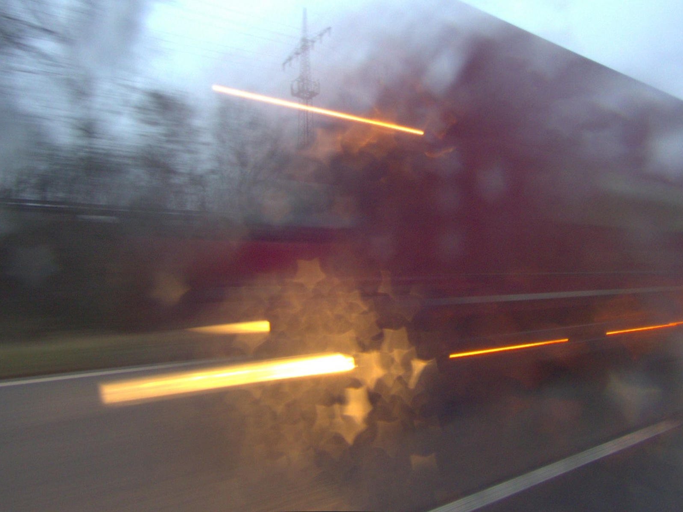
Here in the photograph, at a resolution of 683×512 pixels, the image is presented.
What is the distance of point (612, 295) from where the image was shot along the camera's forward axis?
4.96 metres

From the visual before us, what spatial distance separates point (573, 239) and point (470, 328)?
162cm

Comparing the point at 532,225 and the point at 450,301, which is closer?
the point at 450,301

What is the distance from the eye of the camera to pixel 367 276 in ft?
12.0

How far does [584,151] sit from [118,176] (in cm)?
1069

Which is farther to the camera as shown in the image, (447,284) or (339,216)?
(339,216)

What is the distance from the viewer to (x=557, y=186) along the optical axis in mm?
4256

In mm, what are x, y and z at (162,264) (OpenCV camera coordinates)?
(-5000, 241, 11622)

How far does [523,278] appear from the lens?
426cm

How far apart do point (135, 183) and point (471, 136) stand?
908 cm

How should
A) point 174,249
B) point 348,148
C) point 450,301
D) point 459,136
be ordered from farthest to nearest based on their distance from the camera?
1. point 174,249
2. point 348,148
3. point 459,136
4. point 450,301

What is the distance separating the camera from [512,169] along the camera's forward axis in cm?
431

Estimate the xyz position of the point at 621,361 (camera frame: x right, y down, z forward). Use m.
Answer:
(3.94, 1.43, 6.00)

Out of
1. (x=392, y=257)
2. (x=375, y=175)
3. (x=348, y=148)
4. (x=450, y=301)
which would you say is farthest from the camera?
(x=375, y=175)

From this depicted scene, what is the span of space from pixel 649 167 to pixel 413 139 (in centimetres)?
363

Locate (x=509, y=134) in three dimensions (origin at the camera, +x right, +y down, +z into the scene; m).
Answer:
(1.71, -1.19, 4.35)

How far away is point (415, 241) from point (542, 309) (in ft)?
5.47

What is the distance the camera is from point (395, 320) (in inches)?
140

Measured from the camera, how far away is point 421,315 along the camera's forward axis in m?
3.67

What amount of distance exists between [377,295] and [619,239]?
3.37 metres

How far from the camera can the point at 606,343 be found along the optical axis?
492 cm

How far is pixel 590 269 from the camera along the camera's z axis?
4.73 meters

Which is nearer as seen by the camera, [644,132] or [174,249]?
[644,132]
